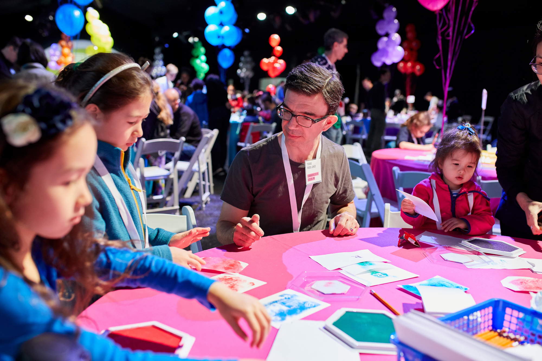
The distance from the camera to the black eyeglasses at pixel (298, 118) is 1.476 m.
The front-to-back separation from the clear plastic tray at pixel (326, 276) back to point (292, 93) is 0.342 m.
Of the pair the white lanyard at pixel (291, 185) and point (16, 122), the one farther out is the white lanyard at pixel (291, 185).
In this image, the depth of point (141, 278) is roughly 0.873 m.
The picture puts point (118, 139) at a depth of 1.144 m.
